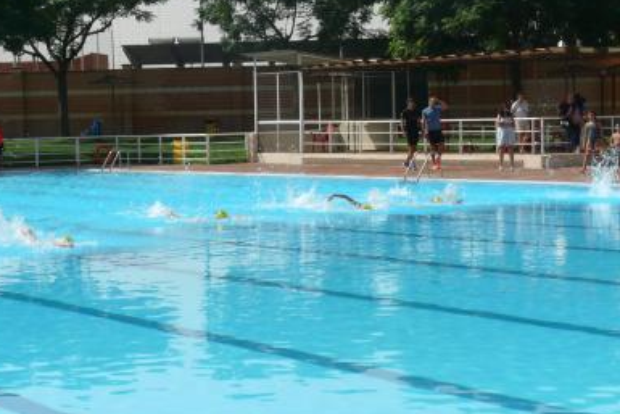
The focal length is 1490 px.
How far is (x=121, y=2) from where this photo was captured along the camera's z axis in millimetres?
54916

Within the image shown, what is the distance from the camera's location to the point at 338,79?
38.4m

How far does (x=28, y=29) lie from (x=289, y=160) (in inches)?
621

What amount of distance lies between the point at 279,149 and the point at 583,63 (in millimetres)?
7982

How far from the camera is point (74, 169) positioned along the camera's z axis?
36408 mm

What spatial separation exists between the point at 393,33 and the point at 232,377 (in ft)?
127

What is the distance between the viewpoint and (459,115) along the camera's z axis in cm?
4784

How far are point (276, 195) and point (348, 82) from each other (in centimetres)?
1180

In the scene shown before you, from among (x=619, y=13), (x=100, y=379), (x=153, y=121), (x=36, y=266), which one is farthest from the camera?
(x=153, y=121)

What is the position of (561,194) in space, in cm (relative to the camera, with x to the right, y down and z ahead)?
(406, -21, 2420)

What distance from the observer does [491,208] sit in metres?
21.7

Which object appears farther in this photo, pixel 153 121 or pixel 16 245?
pixel 153 121

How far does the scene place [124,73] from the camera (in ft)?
179

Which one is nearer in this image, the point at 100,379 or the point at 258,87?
the point at 100,379

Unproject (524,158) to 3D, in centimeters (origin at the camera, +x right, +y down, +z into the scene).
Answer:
(442, -100, 3088)

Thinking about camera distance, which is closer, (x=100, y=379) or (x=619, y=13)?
(x=100, y=379)

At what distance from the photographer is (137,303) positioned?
39.7 feet

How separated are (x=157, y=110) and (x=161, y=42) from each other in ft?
12.0

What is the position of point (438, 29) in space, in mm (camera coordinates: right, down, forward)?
(3859, -5308, 44881)

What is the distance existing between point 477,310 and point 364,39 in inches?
1822

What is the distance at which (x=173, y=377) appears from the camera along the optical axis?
8.86 meters

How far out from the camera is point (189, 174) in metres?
33.2

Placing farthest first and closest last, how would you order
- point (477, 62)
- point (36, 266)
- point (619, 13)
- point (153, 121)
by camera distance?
point (153, 121) > point (619, 13) > point (477, 62) > point (36, 266)
